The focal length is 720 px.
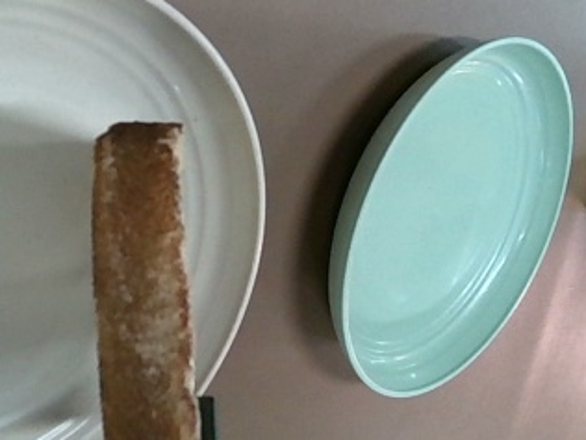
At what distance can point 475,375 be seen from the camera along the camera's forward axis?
0.536 metres

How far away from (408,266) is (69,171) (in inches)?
9.03

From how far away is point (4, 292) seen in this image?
0.228m

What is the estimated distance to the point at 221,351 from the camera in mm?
288

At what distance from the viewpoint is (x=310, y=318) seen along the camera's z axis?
369 mm

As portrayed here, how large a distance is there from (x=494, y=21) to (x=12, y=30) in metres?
0.274

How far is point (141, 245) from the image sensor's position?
119mm

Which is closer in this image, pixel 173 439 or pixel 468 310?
pixel 173 439

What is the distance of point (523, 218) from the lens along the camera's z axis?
46.3 cm

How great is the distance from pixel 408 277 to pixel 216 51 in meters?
0.199

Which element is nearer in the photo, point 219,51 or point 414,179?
point 219,51

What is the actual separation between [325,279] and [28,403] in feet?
0.534

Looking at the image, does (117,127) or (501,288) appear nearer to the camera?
(117,127)

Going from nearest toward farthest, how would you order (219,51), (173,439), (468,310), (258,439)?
(173,439), (219,51), (258,439), (468,310)

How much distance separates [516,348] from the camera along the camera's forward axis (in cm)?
57.0

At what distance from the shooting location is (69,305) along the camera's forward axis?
0.820 feet

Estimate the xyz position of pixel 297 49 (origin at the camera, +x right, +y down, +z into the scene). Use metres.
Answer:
(0.002, -0.071, 0.296)

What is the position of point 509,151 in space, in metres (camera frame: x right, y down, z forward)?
(0.125, -0.041, 0.433)

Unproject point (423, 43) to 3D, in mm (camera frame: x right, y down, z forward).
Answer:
(63, -87, 356)

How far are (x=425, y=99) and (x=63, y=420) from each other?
20.3cm

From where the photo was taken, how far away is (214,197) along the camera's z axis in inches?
10.80

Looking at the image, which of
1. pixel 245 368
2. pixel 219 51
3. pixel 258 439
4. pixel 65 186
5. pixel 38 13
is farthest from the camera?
pixel 258 439

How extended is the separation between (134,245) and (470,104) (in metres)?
0.302
